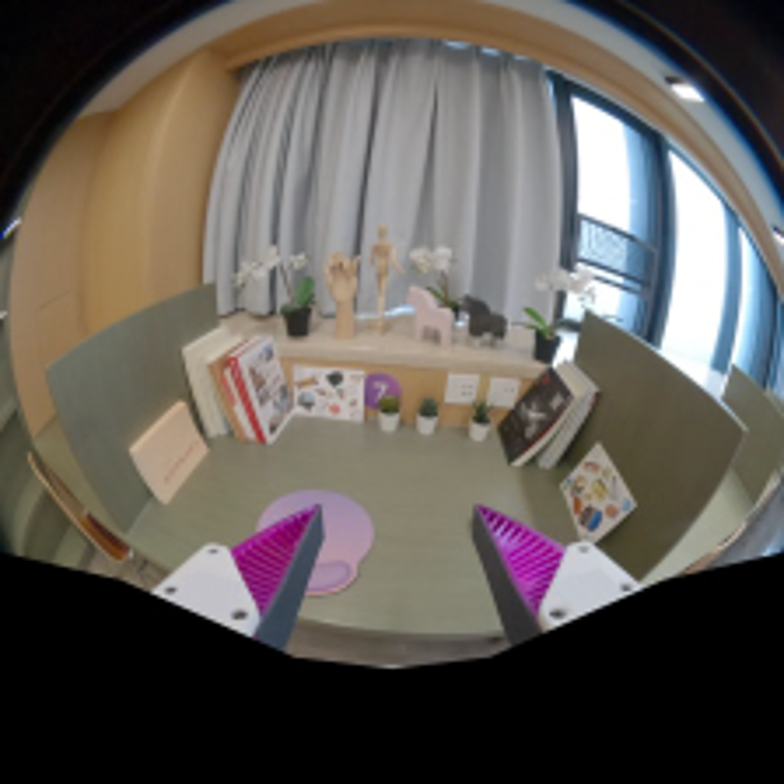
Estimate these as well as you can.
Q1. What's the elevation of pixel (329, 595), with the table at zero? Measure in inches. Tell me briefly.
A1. Relative to the table, the height of pixel (329, 595) is 0.0 inches.

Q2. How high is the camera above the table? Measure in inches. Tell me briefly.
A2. The lens's height over the table is 19.7 inches.

